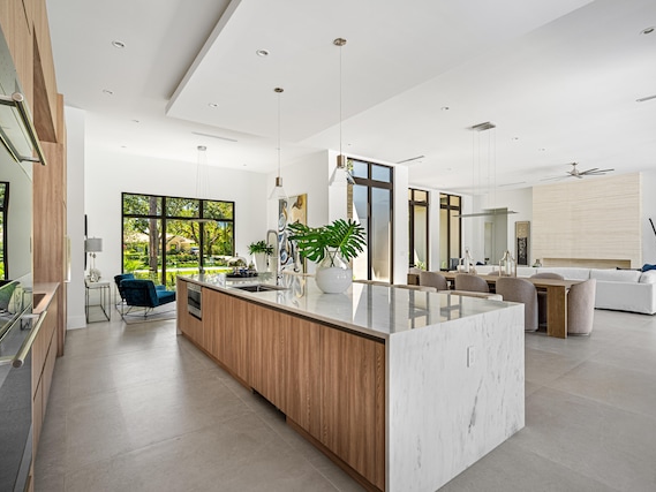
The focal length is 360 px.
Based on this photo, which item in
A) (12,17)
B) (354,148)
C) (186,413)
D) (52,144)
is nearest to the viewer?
(12,17)

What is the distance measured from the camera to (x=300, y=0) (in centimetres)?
253

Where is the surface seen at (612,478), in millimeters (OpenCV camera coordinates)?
(1486, 1214, 1871)

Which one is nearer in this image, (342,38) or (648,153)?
(342,38)

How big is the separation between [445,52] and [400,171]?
592 cm

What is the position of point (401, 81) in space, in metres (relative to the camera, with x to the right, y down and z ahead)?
(0.76, -1.70, 3.71)

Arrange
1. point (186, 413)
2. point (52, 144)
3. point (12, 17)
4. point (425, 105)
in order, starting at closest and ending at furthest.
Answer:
point (12, 17) < point (186, 413) < point (52, 144) < point (425, 105)

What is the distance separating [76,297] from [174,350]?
2261mm

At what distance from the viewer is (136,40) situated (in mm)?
3500

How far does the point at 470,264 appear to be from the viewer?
766cm

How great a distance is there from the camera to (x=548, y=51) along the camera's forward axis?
145 inches

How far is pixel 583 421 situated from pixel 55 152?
5.49 meters

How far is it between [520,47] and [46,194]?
5.20 metres

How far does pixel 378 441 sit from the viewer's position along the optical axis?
165 centimetres

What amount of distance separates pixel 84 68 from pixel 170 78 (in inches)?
34.6

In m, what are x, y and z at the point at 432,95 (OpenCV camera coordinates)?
(1.39, -2.00, 4.76)

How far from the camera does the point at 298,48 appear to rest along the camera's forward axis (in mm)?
3146

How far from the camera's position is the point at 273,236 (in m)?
9.25

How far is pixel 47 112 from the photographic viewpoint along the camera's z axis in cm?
317

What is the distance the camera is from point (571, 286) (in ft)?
16.2

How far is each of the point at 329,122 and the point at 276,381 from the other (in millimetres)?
3647

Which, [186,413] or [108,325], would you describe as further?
[108,325]

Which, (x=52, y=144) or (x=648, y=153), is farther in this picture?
(x=648, y=153)
